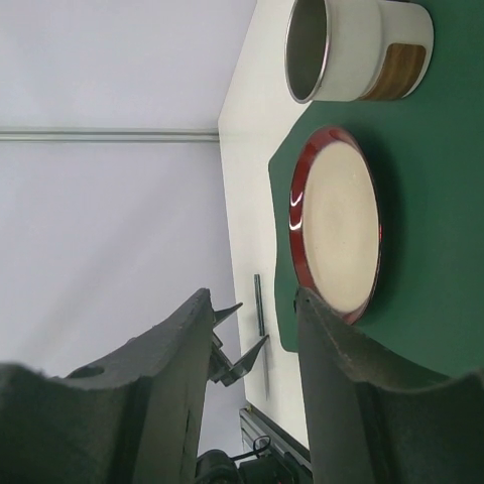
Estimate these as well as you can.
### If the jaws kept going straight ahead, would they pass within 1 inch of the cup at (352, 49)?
No

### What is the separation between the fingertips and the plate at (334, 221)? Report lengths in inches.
About 10.7 inches

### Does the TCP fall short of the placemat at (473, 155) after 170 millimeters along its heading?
No

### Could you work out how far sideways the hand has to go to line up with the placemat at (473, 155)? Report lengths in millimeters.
Right by 134 millimeters

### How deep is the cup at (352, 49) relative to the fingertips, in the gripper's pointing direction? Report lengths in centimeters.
About 17.1 centimeters

